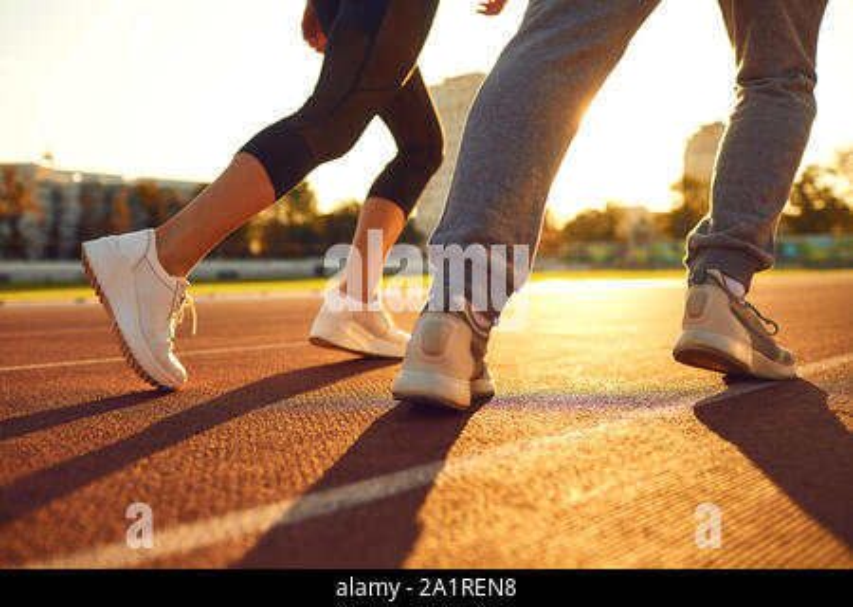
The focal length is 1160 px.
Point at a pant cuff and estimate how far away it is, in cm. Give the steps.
Position in the image: (725, 264)
Edge pixels: (692, 262), (761, 268)
Apparent size = √((761 - 692)² + (268 - 262)²) = 69 px
Physical size ≈ 10.4 cm
Distance from the camera = focal length × physical size / apparent size = 1160 × 10.4 / 69 = 174.8 cm
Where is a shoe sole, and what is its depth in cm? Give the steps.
Position in the image: (118, 329)
Edge pixels: (80, 255), (162, 389)
Apparent size = √((162 - 80)² + (389 - 255)²) = 157 px
Physical size ≈ 23.7 cm
Distance from the camera = focal length × physical size / apparent size = 1160 × 23.7 / 157 = 175.1 cm
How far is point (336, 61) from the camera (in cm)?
176.1
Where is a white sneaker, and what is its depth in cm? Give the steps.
Position in the image: (141, 302)
Edge pixels: (114, 236), (173, 387)
Apparent size = √((173 - 114)² + (387 - 236)²) = 162 px
Physical size ≈ 24.5 cm
Distance from the camera = focal length × physical size / apparent size = 1160 × 24.5 / 162 = 175.4 cm
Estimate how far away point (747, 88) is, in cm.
184.3
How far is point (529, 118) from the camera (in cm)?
158.4
